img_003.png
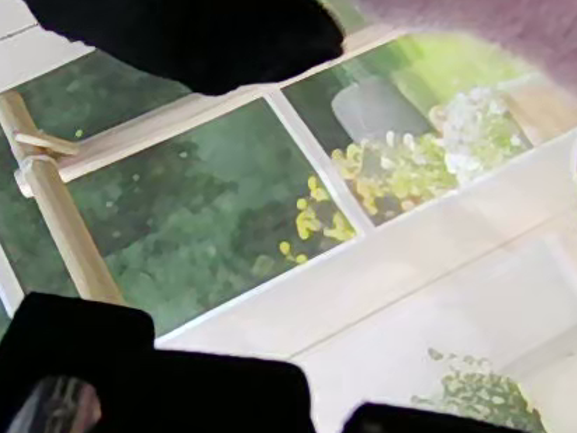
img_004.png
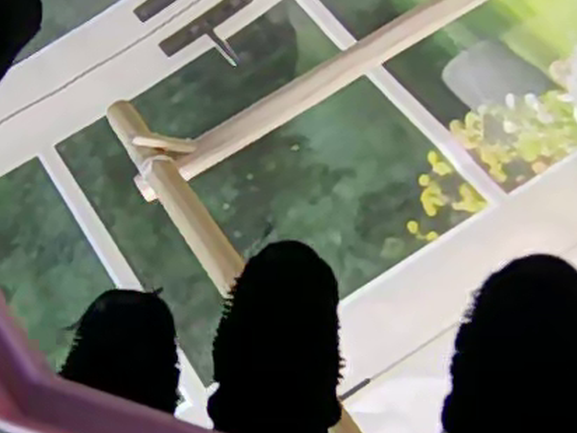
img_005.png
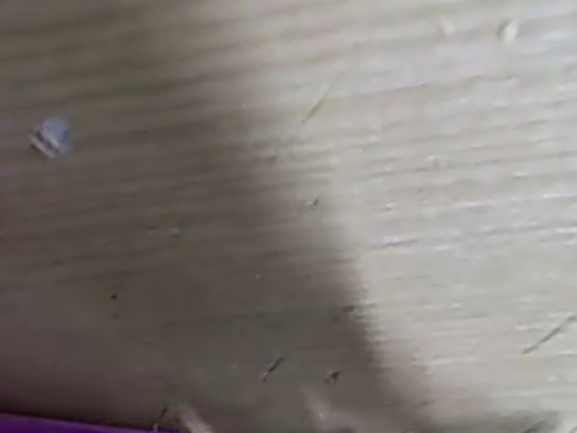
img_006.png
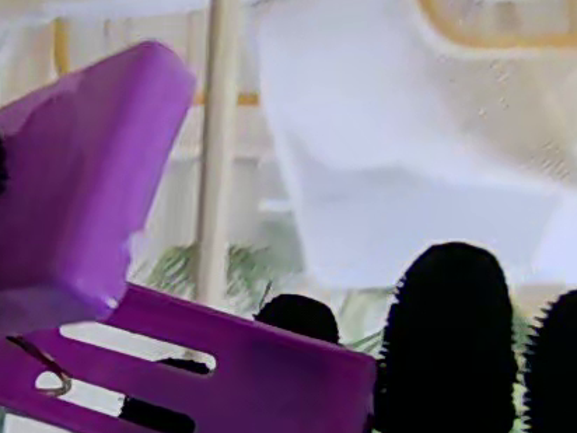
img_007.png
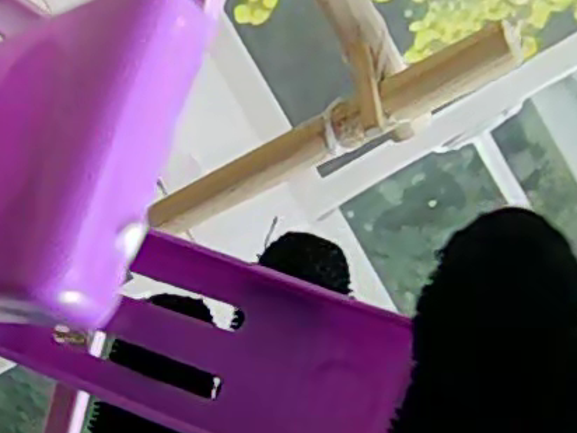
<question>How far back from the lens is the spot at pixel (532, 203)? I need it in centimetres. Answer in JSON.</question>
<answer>{"result_cm": 44.8}</answer>
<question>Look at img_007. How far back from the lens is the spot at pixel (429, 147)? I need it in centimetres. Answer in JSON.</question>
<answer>{"result_cm": 44.3}</answer>
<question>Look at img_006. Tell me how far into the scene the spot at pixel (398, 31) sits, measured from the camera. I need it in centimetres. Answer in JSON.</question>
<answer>{"result_cm": 57.4}</answer>
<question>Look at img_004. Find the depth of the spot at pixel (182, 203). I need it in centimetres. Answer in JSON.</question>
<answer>{"result_cm": 35.1}</answer>
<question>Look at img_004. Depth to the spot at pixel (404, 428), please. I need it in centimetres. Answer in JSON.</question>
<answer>{"result_cm": 43.6}</answer>
